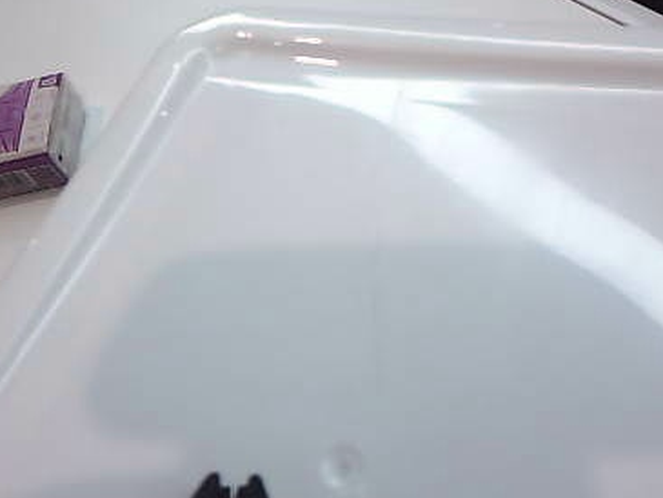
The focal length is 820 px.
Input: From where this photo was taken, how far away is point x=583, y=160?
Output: Roughly 297 mm
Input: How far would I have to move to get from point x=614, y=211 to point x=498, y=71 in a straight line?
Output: Roughly 77 mm
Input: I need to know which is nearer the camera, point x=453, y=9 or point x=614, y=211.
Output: Point x=614, y=211
